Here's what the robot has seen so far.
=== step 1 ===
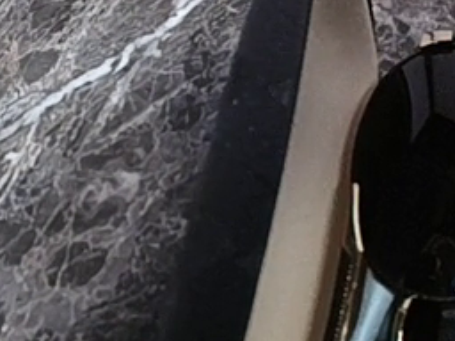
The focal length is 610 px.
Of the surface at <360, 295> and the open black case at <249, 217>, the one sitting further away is the surface at <360, 295>.
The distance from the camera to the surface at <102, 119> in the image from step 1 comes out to 196 millimetres.
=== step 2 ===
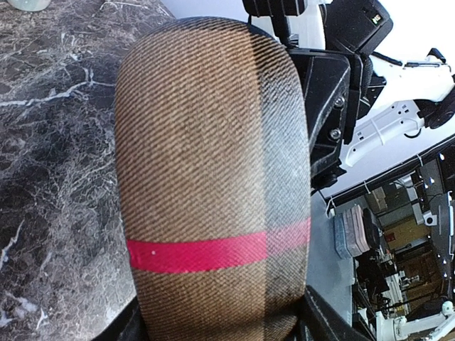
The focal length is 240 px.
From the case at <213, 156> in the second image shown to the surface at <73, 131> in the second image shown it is 226 millimetres.
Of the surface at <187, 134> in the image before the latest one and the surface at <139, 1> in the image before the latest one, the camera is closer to the surface at <187, 134> in the image before the latest one.
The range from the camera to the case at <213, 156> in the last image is 62 millimetres.
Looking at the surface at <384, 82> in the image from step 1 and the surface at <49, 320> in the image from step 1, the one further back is the surface at <49, 320> in the image from step 1.
